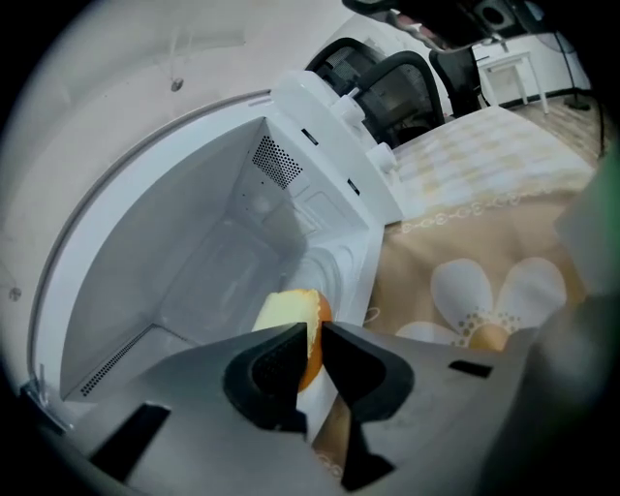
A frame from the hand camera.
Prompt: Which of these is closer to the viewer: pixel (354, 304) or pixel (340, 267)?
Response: pixel (354, 304)

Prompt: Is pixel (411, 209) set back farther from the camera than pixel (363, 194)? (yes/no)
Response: Yes.

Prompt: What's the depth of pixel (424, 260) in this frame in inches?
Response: 5.9

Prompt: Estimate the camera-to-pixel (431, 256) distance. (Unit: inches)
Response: 5.7

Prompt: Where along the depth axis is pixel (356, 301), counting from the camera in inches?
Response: 5.6

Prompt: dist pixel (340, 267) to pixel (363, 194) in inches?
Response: 4.0

